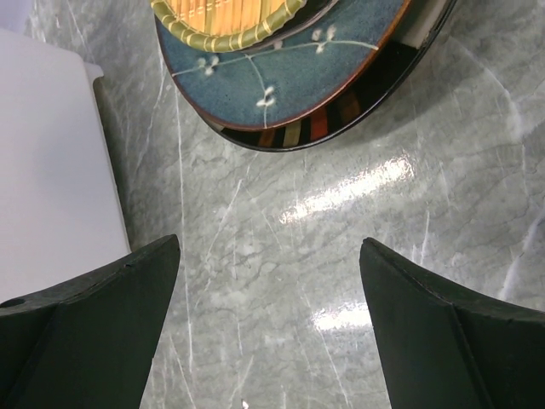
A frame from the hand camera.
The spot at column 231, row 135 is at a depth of 9.2 inches.
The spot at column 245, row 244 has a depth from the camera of 11.3 inches.
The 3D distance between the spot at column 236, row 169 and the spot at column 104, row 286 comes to 8.0 inches.
